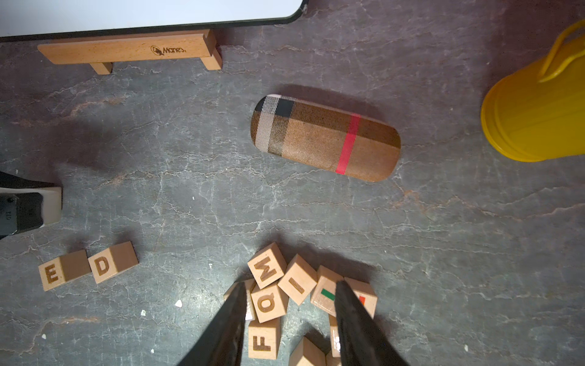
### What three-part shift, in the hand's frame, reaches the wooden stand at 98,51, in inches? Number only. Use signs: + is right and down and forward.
[-8.3, -4.1, +7.6]

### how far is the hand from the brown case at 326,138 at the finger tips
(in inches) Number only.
5.9

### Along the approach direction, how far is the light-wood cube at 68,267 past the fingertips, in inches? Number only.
4.5

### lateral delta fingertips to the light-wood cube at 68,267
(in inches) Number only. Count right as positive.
-10.6

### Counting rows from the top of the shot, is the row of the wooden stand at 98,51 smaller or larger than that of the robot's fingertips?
smaller

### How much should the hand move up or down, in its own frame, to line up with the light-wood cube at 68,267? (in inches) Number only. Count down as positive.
+4.4

